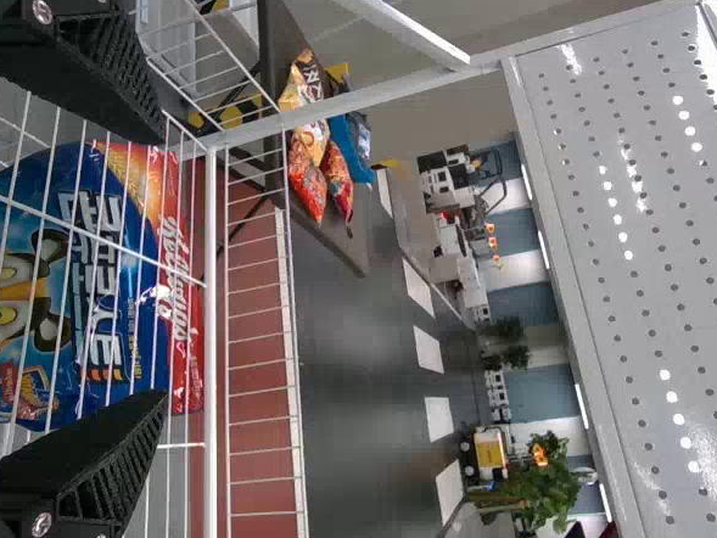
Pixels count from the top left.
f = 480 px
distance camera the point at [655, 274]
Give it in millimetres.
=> around 374 mm
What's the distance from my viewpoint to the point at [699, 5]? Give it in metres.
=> around 0.428 m
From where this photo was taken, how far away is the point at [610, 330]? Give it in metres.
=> around 0.373 m
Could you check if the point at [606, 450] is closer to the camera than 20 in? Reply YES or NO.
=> YES
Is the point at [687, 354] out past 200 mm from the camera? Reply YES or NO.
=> YES
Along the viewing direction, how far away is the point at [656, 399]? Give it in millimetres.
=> around 350 mm
